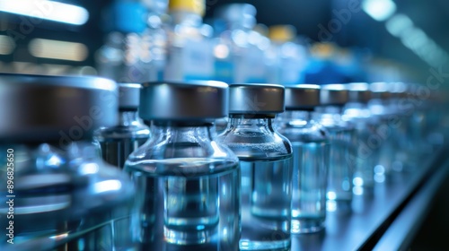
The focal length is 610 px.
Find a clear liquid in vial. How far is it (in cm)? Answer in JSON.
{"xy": [309, 186], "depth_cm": 21.6}
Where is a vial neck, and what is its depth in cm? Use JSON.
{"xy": [183, 131], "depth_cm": 16.6}
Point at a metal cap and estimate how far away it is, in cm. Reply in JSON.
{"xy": [183, 100], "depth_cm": 14.9}
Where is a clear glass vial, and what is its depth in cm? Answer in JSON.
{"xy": [305, 158], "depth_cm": 21.9}
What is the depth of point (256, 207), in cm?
19.8
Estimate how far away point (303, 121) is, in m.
0.221
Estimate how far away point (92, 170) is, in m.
0.141
